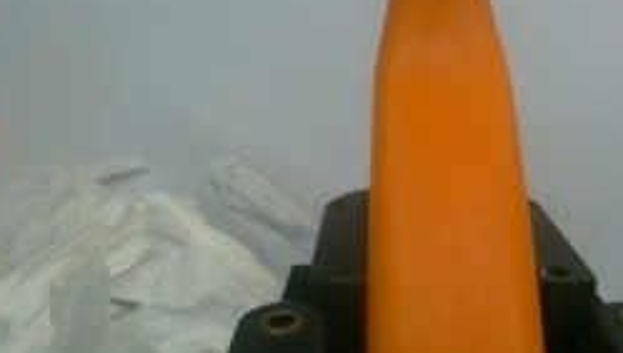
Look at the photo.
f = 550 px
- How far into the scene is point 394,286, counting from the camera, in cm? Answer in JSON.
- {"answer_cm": 7.3}
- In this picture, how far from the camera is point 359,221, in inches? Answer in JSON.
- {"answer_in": 3.8}
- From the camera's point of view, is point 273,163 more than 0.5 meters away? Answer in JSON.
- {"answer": false}
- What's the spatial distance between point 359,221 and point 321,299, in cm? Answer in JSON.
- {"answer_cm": 2.1}
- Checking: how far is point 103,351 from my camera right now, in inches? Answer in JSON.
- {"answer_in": 5.4}
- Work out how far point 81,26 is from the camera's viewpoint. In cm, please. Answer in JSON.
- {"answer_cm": 29.3}
